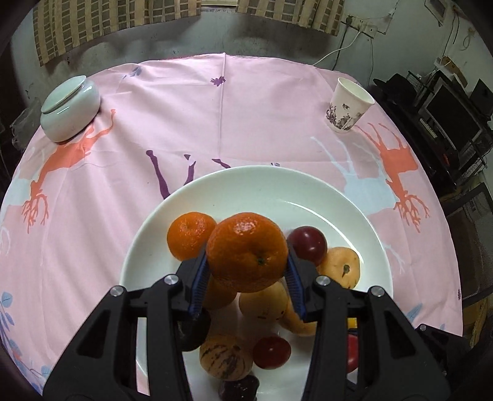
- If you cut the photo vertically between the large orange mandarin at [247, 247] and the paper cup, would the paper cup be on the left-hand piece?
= no
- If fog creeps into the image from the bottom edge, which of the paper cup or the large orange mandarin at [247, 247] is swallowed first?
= the large orange mandarin
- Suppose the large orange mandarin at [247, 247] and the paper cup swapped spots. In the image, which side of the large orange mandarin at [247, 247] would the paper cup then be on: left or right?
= left
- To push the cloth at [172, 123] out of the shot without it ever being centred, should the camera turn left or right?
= right
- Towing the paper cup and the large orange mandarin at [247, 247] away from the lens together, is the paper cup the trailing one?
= no
